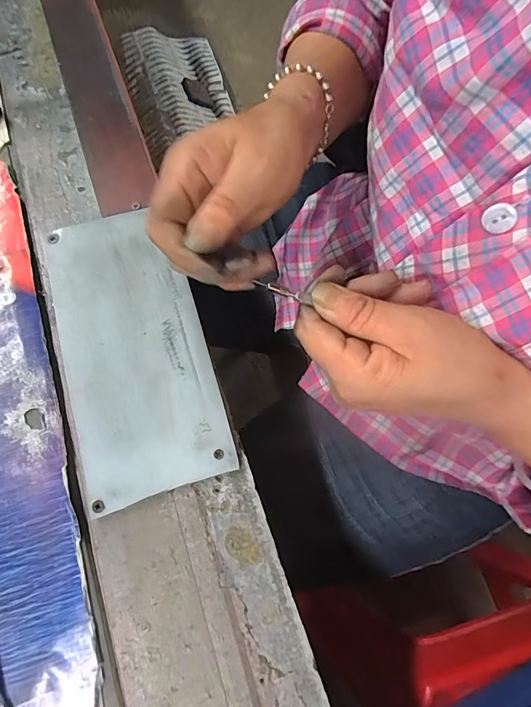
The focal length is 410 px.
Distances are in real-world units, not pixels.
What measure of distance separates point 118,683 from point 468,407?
0.237 m

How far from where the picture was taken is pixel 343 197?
386 mm

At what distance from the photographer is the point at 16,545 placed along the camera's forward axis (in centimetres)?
21.7

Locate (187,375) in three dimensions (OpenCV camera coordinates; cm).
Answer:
(-5.5, 1.6, 25.8)

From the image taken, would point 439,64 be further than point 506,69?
Yes

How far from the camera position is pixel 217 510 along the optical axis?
0.242 metres

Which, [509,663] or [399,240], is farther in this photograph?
[509,663]

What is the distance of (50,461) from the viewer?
0.765 feet

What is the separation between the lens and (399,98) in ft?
0.841

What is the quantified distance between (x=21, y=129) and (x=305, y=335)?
11.59 inches

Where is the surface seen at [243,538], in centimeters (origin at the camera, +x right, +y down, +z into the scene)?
(-1.7, 11.1, 23.9)

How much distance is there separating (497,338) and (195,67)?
4.016 ft

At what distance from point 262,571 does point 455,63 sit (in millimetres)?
284

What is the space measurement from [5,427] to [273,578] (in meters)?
0.189

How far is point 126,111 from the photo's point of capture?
0.331 meters

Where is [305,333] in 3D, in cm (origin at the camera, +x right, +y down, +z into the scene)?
(1.8, -1.0, 23.5)

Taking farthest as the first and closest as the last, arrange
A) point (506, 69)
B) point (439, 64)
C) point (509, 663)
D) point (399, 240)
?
1. point (509, 663)
2. point (399, 240)
3. point (439, 64)
4. point (506, 69)

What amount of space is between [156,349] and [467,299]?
18.7cm

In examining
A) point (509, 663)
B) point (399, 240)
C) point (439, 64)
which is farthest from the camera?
point (509, 663)

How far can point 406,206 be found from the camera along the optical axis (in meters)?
0.273

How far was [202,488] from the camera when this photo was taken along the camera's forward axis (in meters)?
0.245

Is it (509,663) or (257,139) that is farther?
(509,663)

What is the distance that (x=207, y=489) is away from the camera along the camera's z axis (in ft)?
0.804
